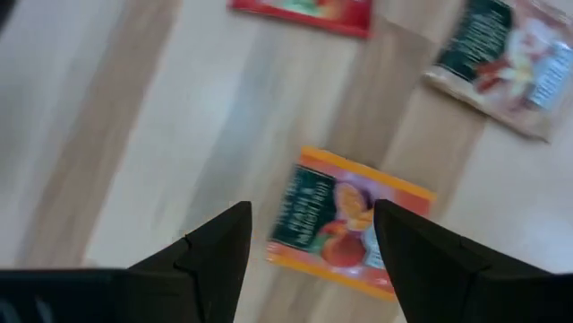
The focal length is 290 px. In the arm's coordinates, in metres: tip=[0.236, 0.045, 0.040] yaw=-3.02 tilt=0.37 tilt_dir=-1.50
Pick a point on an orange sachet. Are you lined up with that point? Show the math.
Orange sachet: at (347, 221)
Going straight down, the gripper lands at: (305, 201)
Gap right in the picture: about 0.024 m
Gap up in the picture: about -0.011 m
Picture right, in the arm's axes = (cos(yaw), sin(yaw)) = (cos(-3.02), sin(-3.02)) = (-0.993, -0.121)
Picture up, in the arm's axes = (-sin(yaw), cos(yaw)) = (0.121, -0.993)
Move = gap right * picture right + gap up * picture up = 0.024 * (-0.993, -0.121) + (-0.011) * (0.121, -0.993) = (-0.025, 0.008) m
Target = tip + move = (0.236, 0.045) + (-0.025, 0.008) = (0.211, 0.053) m
Length of the move = sqrt((-0.025)^2 + 0.008^2) = 0.026 m
Lined up (within 0.02 m)? 0.026 >= 0.02, so no
